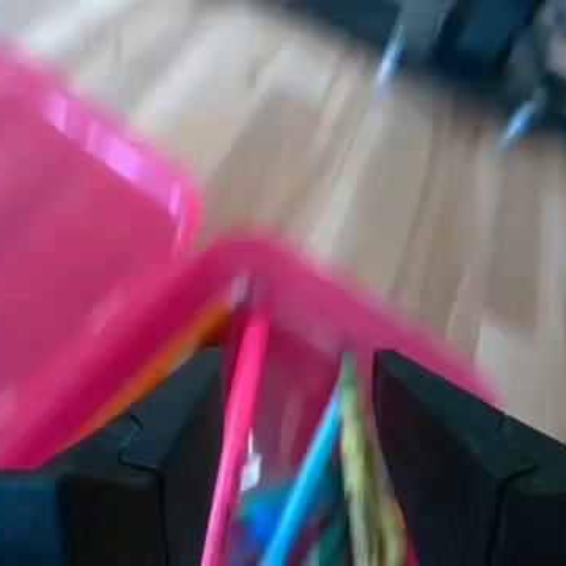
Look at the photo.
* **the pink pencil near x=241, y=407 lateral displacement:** left by 18 millimeters
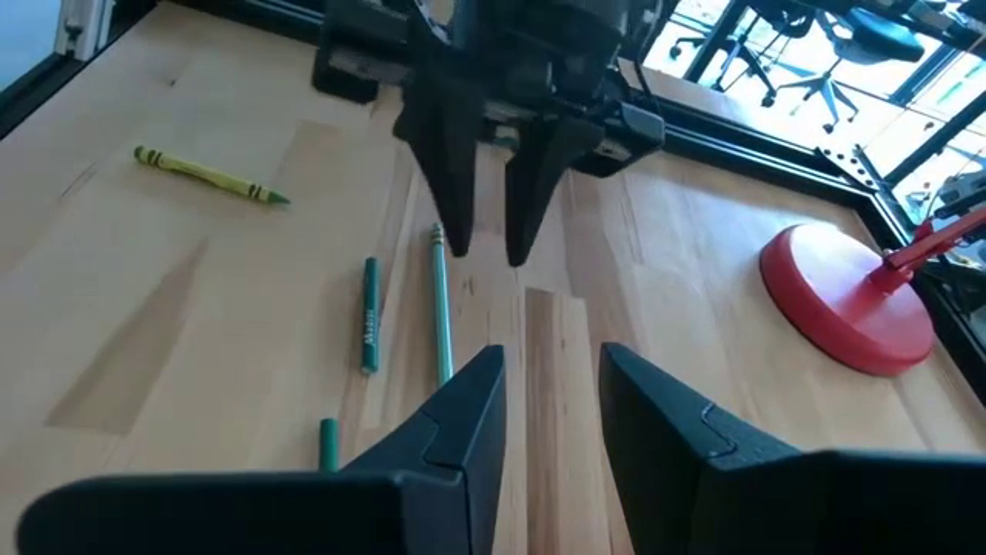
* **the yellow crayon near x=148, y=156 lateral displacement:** left by 224 millimeters
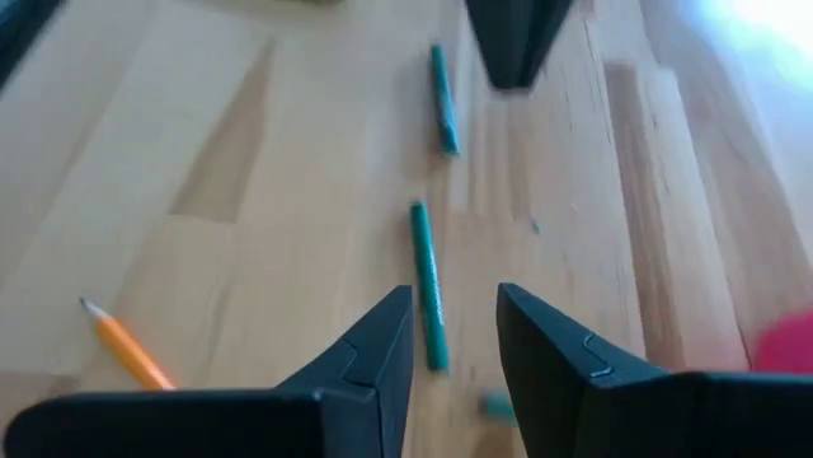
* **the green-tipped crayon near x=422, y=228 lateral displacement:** left by 8 millimeters
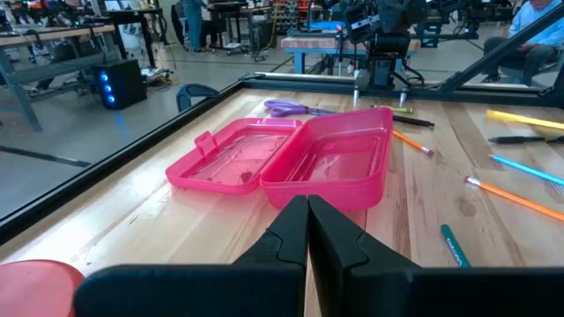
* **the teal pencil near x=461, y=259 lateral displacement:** right by 153 millimeters
